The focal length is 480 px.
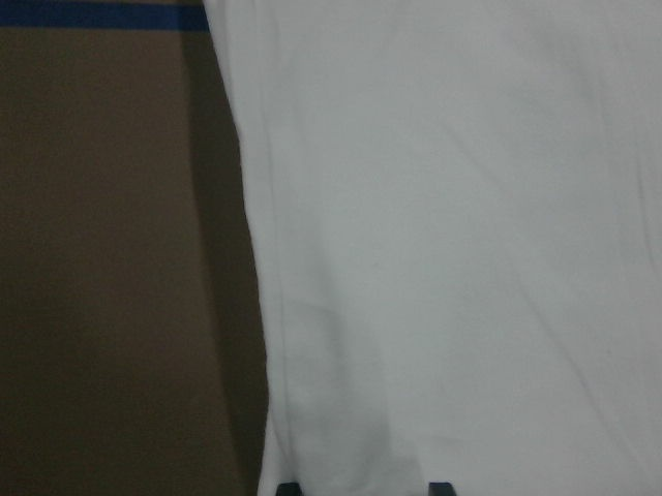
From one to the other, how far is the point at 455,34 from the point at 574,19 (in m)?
0.06

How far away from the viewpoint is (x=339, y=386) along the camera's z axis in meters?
0.17

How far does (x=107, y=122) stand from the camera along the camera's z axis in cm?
16.5

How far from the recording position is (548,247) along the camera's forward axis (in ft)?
0.64

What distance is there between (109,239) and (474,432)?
0.480ft

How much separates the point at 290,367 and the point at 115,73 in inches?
4.67

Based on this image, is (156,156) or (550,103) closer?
(156,156)

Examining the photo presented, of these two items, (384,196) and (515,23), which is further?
(515,23)

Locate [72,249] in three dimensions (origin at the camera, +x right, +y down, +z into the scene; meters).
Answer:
(-0.085, 0.000, 0.158)

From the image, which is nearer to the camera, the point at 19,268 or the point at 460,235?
the point at 19,268

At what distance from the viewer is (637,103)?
0.21 m

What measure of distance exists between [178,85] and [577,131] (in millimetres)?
162

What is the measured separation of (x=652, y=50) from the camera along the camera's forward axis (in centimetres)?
21.6

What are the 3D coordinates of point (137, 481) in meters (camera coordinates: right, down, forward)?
(-0.062, 0.074, 0.153)

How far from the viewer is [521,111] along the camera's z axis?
19.9 cm

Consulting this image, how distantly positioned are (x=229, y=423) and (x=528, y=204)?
14.1 centimetres

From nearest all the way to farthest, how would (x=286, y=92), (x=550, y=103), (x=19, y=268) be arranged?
(x=19, y=268), (x=286, y=92), (x=550, y=103)

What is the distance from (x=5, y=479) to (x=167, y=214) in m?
0.10

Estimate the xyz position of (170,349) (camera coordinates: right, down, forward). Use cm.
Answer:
(-5.4, 3.3, 16.0)

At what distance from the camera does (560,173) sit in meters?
0.20

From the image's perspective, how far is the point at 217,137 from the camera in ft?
0.56

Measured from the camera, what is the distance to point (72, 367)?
153 mm

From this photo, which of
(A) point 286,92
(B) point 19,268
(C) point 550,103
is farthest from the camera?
(C) point 550,103
